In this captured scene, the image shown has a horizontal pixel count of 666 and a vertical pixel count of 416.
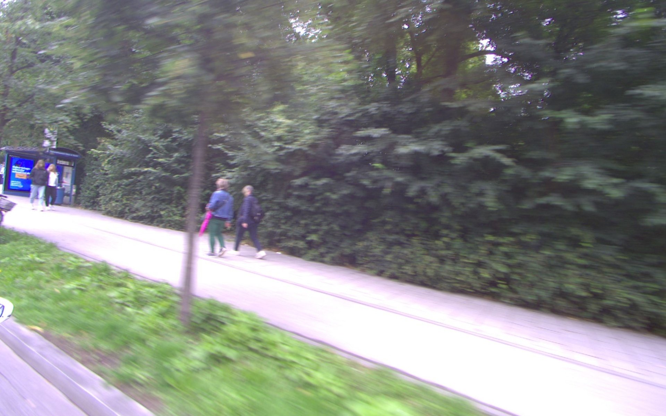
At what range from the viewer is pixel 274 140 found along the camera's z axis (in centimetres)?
902

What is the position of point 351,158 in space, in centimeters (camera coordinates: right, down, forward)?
(38, -128, 769)

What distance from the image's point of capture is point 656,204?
18.3ft

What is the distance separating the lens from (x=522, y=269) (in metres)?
6.25

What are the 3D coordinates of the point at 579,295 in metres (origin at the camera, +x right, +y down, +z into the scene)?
(4.20, 1.29, 5.86)

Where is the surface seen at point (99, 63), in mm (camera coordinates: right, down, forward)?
(-2161, -1355, 3140)

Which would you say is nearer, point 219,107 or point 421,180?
point 219,107

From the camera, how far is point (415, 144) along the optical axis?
6.10 m

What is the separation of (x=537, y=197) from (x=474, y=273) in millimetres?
1801

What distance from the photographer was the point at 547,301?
20.4 feet

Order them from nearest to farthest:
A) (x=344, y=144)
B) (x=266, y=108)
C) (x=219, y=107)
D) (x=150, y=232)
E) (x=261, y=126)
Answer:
(x=219, y=107), (x=266, y=108), (x=344, y=144), (x=261, y=126), (x=150, y=232)

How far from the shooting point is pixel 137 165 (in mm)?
13488

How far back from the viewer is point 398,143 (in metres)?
6.89

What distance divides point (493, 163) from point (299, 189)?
14.1 ft

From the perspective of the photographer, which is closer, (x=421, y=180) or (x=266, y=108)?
(x=266, y=108)

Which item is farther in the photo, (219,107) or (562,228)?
(562,228)

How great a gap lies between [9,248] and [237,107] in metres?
5.28

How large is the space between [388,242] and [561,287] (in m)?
3.31

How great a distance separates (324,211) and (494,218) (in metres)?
4.11

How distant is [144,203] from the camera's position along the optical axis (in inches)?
499

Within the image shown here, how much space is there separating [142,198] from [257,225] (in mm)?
7440

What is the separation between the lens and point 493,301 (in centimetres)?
638

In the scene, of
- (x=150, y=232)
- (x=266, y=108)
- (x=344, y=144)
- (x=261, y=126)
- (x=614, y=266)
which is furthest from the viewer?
(x=150, y=232)
